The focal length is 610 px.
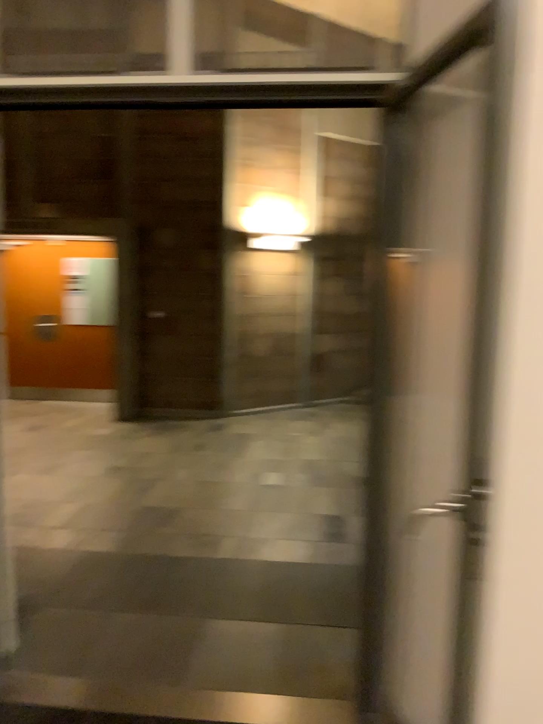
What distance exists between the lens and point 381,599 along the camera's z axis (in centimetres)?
219

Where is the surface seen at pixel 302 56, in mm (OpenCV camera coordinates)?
(97, -979, 1953)

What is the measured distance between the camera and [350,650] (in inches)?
99.4

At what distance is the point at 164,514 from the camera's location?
404cm

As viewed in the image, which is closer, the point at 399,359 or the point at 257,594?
the point at 399,359

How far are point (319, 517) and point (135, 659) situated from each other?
1782mm

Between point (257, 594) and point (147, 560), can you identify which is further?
point (147, 560)

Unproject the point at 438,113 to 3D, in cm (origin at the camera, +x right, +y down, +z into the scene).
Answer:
(50, -74, 181)

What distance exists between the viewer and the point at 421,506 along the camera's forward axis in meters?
1.93

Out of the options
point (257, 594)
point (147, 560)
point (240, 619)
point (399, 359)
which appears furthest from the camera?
point (147, 560)

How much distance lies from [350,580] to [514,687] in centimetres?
159

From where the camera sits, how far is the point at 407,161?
1.86m

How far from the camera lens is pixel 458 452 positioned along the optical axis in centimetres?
168

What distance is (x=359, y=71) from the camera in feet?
6.37

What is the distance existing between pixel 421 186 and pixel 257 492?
3083mm

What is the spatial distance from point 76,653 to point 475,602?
5.73 ft

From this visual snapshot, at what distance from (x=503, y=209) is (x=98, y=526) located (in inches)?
130

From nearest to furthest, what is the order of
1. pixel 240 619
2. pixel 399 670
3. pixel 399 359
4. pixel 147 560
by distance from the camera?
pixel 399 359
pixel 399 670
pixel 240 619
pixel 147 560

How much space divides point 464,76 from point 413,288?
619 millimetres

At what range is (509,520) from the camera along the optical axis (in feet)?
5.06

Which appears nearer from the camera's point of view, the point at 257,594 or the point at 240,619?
the point at 240,619

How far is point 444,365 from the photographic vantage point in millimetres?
1858

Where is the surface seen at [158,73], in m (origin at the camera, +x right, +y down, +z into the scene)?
(-0.37, -0.94, 1.98)
